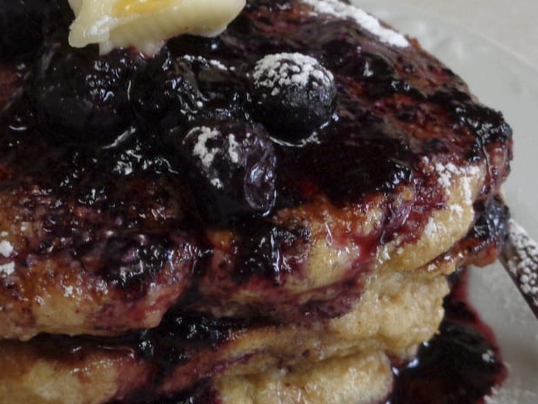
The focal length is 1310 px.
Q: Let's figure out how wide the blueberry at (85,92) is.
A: 1.8 cm
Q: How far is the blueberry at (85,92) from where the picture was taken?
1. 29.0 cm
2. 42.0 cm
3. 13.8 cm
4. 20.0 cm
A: 4. 20.0 cm
